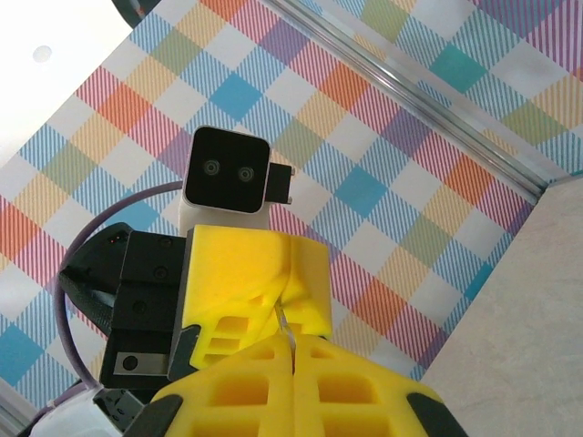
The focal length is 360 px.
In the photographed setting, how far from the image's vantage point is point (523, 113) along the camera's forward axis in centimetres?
66.7

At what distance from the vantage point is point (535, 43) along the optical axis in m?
0.547

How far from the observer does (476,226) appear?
2.577ft

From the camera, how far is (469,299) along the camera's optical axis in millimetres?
761

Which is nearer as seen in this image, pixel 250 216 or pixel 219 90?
pixel 250 216

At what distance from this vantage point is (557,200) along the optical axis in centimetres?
66.5

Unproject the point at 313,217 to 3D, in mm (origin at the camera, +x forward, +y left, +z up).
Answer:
(770, -57, 6)

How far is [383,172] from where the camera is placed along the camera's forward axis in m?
0.793

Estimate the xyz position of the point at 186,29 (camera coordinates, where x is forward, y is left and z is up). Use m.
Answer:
(0.825, 0.234, 0.442)

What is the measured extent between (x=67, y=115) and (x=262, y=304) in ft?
2.840

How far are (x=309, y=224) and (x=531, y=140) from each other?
473mm

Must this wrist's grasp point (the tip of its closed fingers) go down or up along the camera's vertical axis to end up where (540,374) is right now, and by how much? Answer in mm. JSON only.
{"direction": "down", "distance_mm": 156}

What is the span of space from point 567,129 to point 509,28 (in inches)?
8.60

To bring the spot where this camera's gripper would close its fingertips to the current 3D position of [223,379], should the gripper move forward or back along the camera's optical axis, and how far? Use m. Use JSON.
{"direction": "back", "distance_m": 0.022}

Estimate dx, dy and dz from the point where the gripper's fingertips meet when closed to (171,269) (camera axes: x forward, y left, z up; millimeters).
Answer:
(80, 57, 11)

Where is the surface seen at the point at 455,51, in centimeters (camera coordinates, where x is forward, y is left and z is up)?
(65.6, -31.0, 31.1)

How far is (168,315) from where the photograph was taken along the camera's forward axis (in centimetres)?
16.8

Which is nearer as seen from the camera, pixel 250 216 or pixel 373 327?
pixel 250 216

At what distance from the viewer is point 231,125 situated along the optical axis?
2.597 ft

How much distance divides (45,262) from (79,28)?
117.3 centimetres

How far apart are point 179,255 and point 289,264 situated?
9.1 centimetres

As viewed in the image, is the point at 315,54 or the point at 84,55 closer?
the point at 315,54

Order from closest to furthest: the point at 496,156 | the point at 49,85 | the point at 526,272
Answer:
the point at 526,272
the point at 496,156
the point at 49,85

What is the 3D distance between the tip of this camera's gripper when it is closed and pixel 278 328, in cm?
2.0

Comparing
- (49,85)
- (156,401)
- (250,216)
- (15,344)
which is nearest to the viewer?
(156,401)

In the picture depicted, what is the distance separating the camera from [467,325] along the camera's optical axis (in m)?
0.641

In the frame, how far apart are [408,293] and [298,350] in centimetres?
73.2
